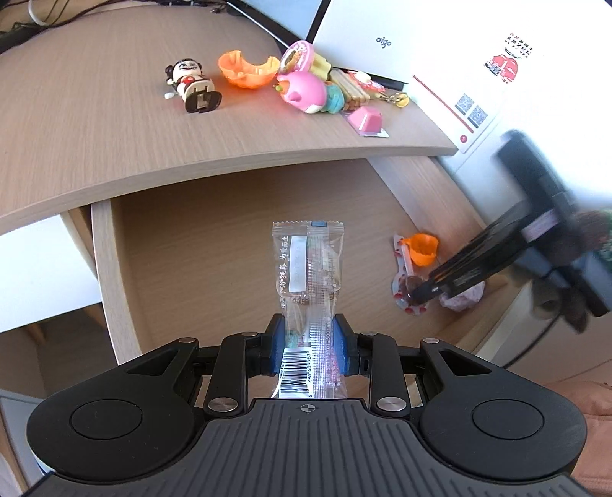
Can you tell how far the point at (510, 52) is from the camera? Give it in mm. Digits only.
235
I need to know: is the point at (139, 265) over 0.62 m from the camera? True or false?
false
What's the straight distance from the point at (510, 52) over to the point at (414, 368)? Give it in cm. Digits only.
41.5
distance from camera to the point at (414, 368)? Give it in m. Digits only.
0.086
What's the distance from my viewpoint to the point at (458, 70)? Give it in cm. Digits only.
31.0
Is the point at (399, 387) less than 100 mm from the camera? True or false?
true
